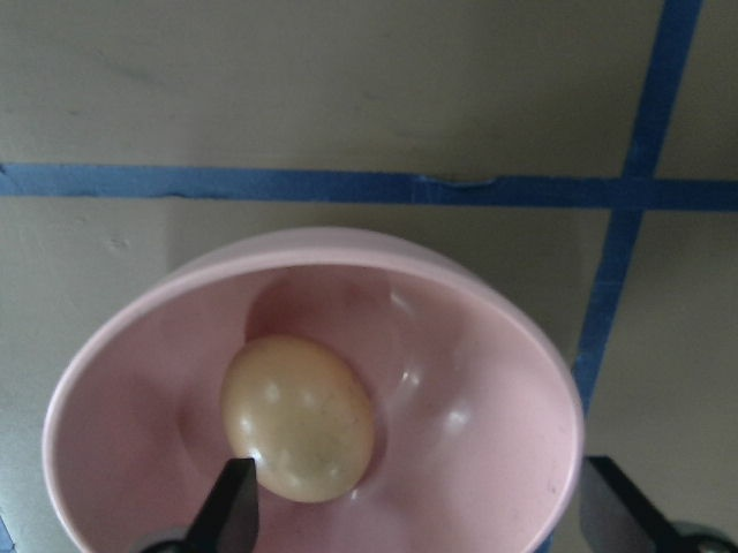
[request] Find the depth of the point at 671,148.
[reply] 15.1 cm
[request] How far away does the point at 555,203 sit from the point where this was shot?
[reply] 15.9 cm
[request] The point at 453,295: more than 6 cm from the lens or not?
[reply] yes
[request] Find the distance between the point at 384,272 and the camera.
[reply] 15.9 cm
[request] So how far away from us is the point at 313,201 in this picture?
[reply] 15.9 cm
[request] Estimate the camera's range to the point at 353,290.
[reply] 16.3 cm
